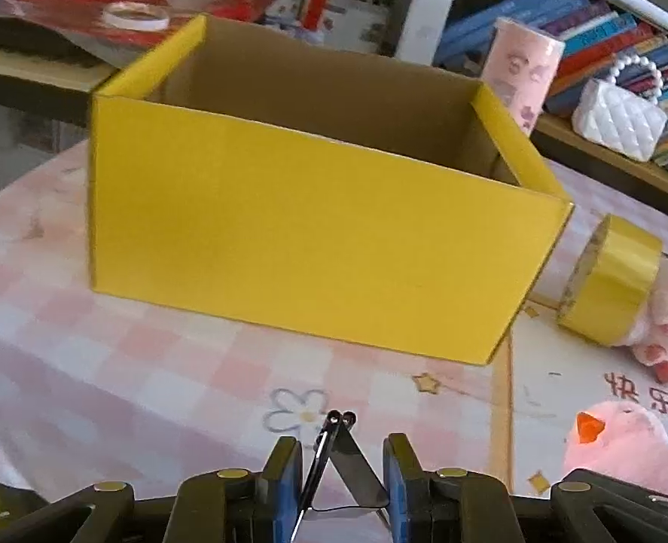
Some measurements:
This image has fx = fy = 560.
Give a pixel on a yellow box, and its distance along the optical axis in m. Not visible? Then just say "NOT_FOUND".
(316, 213), 0.28 m

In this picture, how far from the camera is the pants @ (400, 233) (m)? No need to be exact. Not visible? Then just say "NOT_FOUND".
NOT_FOUND

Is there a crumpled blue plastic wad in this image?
no

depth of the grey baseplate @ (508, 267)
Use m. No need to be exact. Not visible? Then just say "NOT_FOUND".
NOT_FOUND

